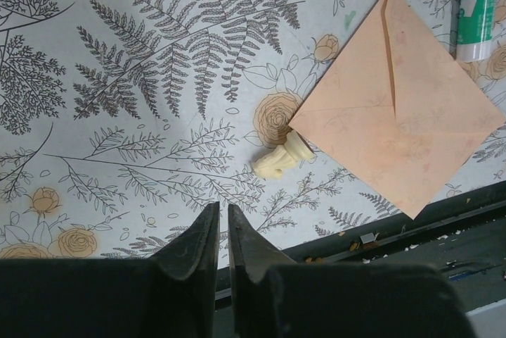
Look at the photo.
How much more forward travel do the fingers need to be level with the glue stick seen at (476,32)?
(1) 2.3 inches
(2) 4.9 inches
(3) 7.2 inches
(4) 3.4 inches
(2) 4.9 inches
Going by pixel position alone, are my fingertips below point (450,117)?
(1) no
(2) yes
(2) yes
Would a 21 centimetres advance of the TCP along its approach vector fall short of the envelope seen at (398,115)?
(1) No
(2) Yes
(1) No
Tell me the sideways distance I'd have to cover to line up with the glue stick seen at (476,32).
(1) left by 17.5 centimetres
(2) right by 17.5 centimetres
(2) right by 17.5 centimetres
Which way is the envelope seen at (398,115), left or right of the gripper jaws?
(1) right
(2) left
(1) right
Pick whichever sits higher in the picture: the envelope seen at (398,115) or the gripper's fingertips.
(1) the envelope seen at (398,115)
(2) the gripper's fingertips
(1) the envelope seen at (398,115)
